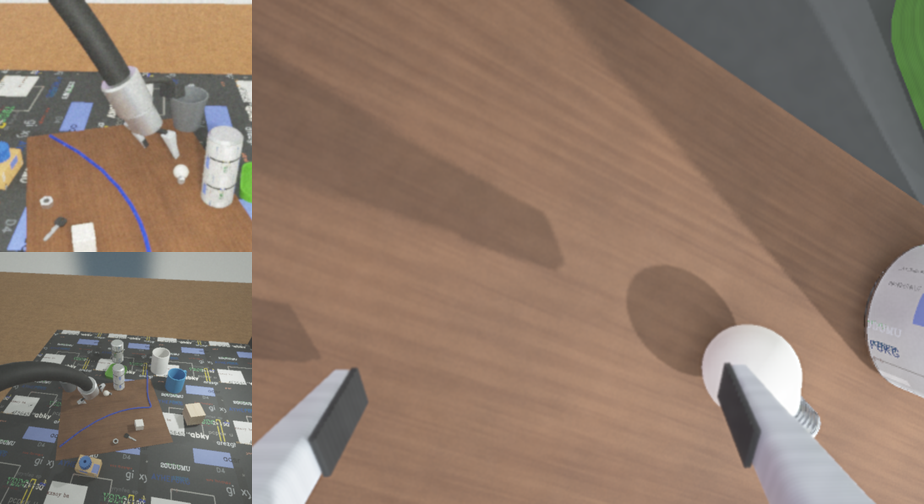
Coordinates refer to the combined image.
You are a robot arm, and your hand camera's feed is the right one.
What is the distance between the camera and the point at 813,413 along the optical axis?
5.23 inches

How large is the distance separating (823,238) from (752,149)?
0.133 ft

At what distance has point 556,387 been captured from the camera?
12.6 centimetres

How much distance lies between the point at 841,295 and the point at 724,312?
0.046 meters

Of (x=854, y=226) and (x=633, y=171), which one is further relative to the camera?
(x=854, y=226)

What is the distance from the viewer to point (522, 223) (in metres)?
0.118

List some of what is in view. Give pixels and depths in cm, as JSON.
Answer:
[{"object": "bulb", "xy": [764, 363], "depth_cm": 11.6}]

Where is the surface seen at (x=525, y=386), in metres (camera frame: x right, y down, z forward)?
(-0.017, 0.038, 0.123)

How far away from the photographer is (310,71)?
0.100m

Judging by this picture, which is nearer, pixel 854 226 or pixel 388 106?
pixel 388 106

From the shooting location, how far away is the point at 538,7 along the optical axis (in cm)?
11.3

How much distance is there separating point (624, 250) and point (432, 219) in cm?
5.3

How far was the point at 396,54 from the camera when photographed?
0.105 m

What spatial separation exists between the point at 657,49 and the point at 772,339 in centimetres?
8.7

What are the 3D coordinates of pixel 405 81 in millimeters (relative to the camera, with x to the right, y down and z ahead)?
(-44, -41, 106)

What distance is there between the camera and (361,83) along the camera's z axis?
0.103 meters

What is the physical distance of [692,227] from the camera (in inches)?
5.22
